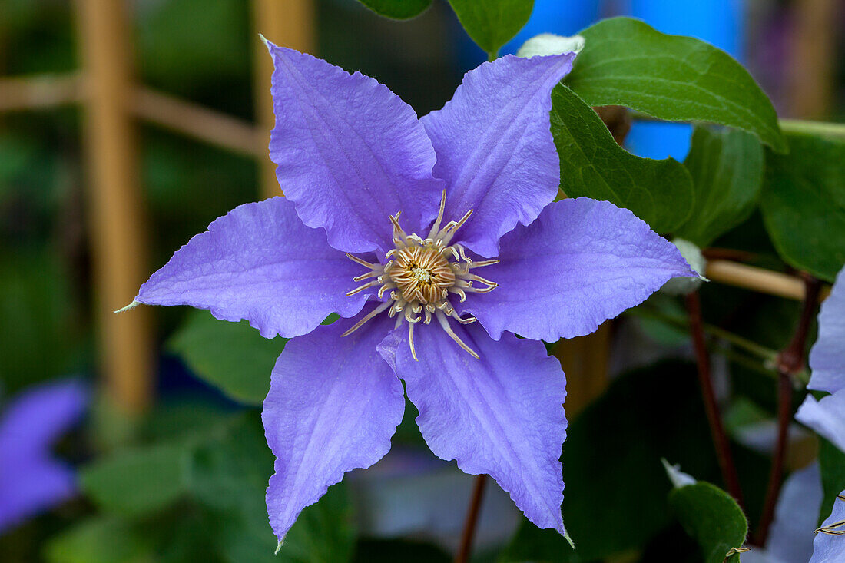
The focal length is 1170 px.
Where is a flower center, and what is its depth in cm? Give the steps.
Position in the image: (423, 279)
Opposite edges: (342, 335), (471, 213)
Apparent size = sqrt((471 - 342)^2 + (335 - 213)^2) = 178 px
Actual size: about 4.0 cm
Depth = focal length * actual size / apparent size = 1170 * 4.0 / 178 = 26.3 cm
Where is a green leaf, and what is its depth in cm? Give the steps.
Position in the image: (623, 468)
Opposite edges: (554, 561), (694, 366)
Apparent size = sqrt((694 - 554)^2 + (561 - 366)^2) = 240 px
Actual size: about 6.6 cm
Depth = focal length * actual size / apparent size = 1170 * 6.6 / 240 = 32.2 cm
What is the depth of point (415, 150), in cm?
25.0
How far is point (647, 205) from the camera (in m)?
0.265
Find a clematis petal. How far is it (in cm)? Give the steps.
Position in the image: (573, 270)
Opposite edges: (458, 308), (666, 240)
Apparent size = sqrt((666 - 458)^2 + (308 - 240)^2) = 219 px
Actual size: about 4.6 cm
Depth = focal length * actual size / apparent size = 1170 * 4.6 / 219 = 24.6 cm
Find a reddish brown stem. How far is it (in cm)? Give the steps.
Position in the image: (785, 402)
Opposite edges: (760, 544), (810, 277)
Apparent size = sqrt((810 - 760)^2 + (544 - 277)^2) = 272 px
Actual size: about 6.8 cm
Depth = focal length * actual size / apparent size = 1170 * 6.8 / 272 = 29.2 cm
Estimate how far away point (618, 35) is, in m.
0.277
